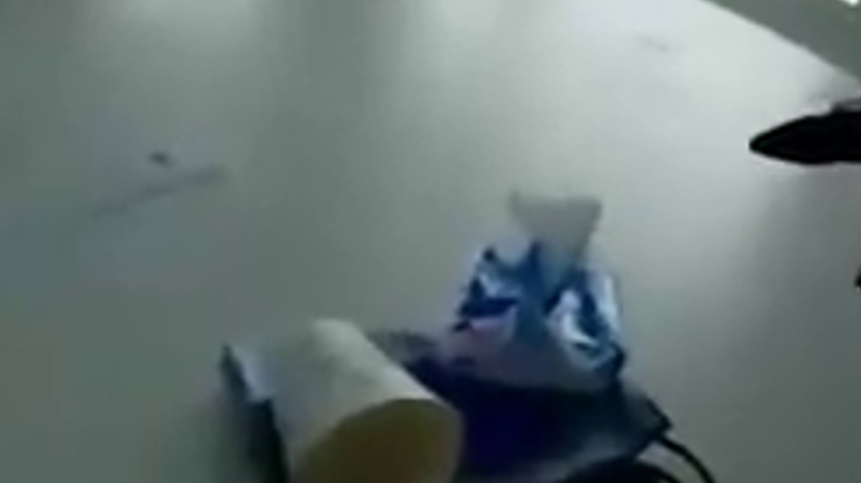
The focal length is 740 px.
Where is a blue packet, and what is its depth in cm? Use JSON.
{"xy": [540, 306], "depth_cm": 38.6}
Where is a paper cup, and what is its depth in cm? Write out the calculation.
Position in the image: (369, 439)
Edge pixels: (285, 441), (454, 412)
Apparent span = √((454 - 285)² + (441 - 412)²) = 171 px
Actual span ≈ 6.7 cm
Depth = focal length × actual span / apparent span = 740 × 6.7 / 171 = 29.0 cm
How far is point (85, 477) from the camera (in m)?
0.310
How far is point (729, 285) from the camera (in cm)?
50.2
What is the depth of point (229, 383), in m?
0.366
